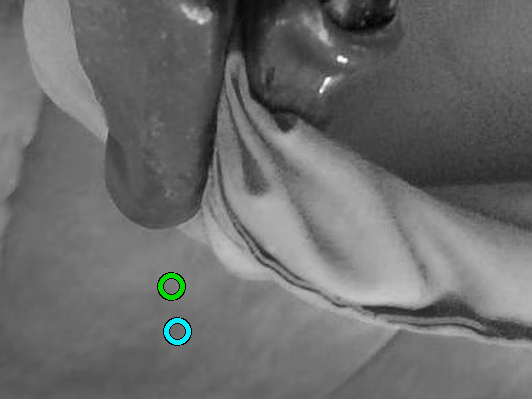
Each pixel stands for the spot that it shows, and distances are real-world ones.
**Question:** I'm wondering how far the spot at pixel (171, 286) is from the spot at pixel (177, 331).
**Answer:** Approx. 56 millimetres.

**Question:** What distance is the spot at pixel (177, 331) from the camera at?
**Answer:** Approx. 603 millimetres.

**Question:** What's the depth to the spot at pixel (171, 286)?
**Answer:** Approx. 584 millimetres.

